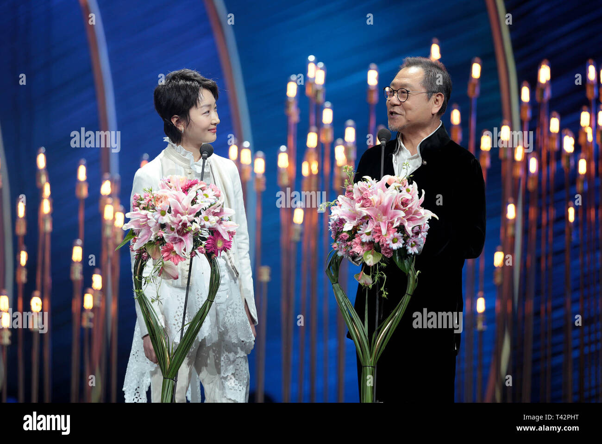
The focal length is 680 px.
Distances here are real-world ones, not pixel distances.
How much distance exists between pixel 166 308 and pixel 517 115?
2.36 metres

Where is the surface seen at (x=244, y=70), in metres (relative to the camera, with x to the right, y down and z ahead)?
(-0.34, -0.91, 4.11)

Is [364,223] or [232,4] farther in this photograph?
[232,4]

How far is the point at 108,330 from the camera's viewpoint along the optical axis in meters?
4.06

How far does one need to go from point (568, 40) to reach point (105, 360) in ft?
11.0

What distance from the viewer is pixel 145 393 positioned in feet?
10.9

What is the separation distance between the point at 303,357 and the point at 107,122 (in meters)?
1.84

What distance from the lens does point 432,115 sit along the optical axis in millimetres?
3330

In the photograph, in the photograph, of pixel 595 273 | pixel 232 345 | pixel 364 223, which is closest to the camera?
pixel 364 223

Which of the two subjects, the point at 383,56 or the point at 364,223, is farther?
the point at 383,56

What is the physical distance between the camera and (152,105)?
4078 millimetres

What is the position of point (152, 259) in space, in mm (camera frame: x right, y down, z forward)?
(-668, 170, 3057)

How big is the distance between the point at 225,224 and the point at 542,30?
2.46 metres

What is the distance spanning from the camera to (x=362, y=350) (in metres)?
2.66

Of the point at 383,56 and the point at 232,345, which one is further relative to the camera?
the point at 383,56

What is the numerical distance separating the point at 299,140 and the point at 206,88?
2.80 ft

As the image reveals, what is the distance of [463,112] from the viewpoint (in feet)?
13.5

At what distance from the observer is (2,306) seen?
405cm

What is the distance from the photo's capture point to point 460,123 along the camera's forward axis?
162 inches

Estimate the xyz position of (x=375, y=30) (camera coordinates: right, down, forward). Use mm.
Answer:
(449, -1155, 4105)

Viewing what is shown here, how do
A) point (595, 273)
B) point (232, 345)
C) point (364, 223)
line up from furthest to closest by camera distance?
point (595, 273) → point (232, 345) → point (364, 223)

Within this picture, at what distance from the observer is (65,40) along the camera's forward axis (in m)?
4.11

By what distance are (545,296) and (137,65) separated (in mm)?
2810
